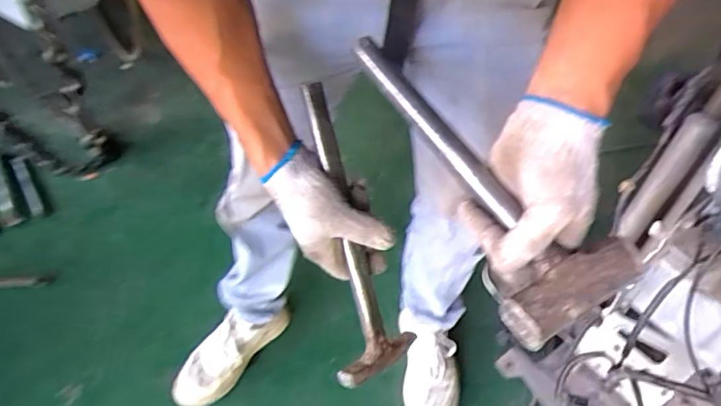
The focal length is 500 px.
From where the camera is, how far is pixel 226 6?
45.0cm

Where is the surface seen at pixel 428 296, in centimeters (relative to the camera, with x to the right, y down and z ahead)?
(12.5, 17.1, 91.6)

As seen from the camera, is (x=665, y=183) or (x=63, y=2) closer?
(x=665, y=183)

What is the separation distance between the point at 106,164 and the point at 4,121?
1.197 ft

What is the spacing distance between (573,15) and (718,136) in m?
0.341

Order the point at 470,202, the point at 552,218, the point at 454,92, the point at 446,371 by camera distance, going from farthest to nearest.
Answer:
1. the point at 446,371
2. the point at 454,92
3. the point at 470,202
4. the point at 552,218

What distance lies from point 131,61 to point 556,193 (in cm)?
150.7

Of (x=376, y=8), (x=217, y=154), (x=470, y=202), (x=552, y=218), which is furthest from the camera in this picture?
(x=217, y=154)

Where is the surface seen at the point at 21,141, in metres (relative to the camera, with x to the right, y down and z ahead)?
(-0.909, -0.166, 1.341)

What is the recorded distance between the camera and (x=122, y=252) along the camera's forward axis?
1177 millimetres

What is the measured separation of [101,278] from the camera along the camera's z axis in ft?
3.440

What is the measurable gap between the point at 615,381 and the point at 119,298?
98.9 cm

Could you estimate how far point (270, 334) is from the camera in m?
1.046

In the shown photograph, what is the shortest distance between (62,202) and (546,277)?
1161mm

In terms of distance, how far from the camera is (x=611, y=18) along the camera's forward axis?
1.177ft

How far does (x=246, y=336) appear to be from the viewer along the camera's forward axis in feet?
3.140

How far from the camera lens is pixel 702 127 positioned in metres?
0.596

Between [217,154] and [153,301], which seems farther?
[217,154]

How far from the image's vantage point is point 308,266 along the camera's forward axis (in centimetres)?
116.9

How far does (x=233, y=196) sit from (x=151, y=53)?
1049 mm

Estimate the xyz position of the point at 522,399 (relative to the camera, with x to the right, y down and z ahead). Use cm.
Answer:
(32.1, 38.9, 99.2)

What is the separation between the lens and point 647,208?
26.92 inches

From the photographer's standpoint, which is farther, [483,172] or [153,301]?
[153,301]
